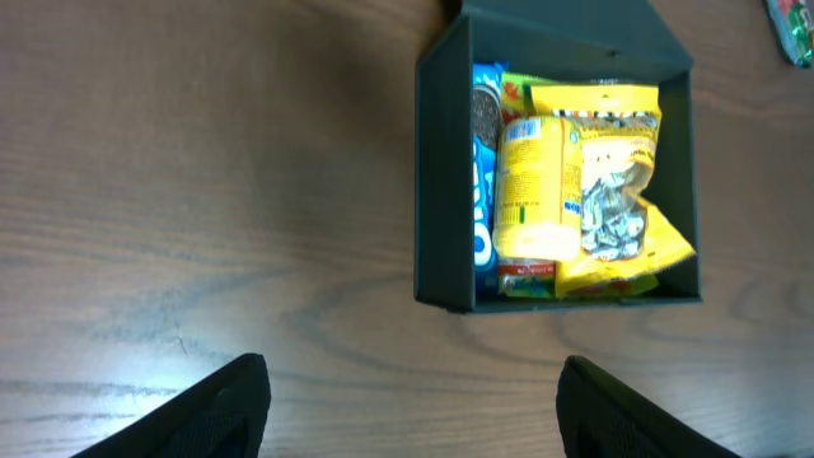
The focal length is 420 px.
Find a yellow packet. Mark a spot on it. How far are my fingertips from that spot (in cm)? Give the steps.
Where the fingertips would meet: pixel (406, 376), depth ~ 9.5 cm
Yellow packet: pixel (631, 243), depth ~ 30.5 cm
Ahead = object depth - fingertip depth = 30.5 - 9.5 = 21.0 cm
Right of the fingertips ~ 16.5 cm
Down from the fingertips ~ -2.3 cm
Straight-line distance = sqrt(ahead**2 + right**2 + down**2) = sqrt(21.0**2 + 16.5**2 + (-2.3)**2) = 26.8 cm
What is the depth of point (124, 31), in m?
0.252
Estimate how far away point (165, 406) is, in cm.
6.7
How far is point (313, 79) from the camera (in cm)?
29.2
